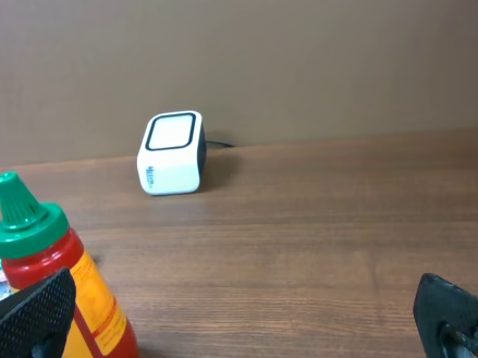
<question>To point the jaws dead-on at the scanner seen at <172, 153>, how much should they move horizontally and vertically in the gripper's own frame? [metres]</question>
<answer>0.105 metres left; 0.128 metres down.</answer>
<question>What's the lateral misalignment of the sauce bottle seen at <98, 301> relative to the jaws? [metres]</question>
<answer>0.101 metres left.</answer>
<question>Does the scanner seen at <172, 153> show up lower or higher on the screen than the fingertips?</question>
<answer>Higher.</answer>
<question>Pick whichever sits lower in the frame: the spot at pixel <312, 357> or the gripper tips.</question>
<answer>The spot at pixel <312, 357>.</answer>
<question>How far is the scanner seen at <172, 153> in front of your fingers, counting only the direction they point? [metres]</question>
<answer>0.387 metres.</answer>
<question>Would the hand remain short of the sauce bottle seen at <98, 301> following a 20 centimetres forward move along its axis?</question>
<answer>No.</answer>
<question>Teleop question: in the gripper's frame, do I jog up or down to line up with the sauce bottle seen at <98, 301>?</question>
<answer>Down.</answer>
